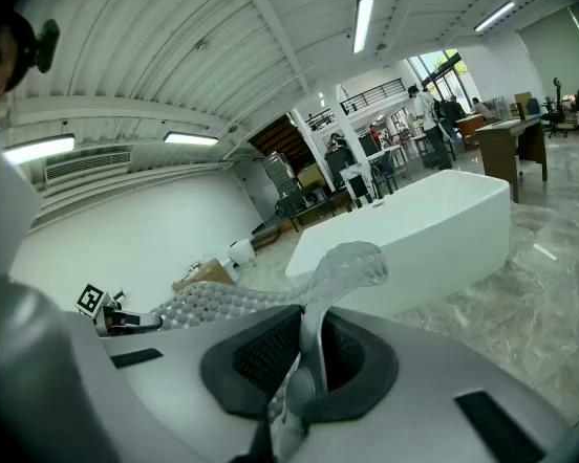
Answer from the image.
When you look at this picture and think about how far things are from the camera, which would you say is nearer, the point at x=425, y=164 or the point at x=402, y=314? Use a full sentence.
Comparing the point at x=425, y=164 and the point at x=402, y=314, the smaller distance from the camera belongs to the point at x=402, y=314.
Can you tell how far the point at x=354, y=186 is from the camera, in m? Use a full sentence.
The z-distance from the camera to the point at x=354, y=186 is 2.96m.
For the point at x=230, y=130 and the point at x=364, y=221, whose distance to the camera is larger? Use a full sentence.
Of the point at x=230, y=130 and the point at x=364, y=221, the camera is farther from the point at x=230, y=130.
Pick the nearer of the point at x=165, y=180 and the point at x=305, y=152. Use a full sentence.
Comparing the point at x=165, y=180 with the point at x=305, y=152, the nearer to the camera is the point at x=165, y=180.
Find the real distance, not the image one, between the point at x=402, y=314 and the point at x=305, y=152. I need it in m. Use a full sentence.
A string stretched from the point at x=402, y=314 to the point at x=305, y=152 would measure 4.75m.
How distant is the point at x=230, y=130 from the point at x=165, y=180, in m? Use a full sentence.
Taking depth into account, the point at x=165, y=180 and the point at x=230, y=130 are 1.67m apart.
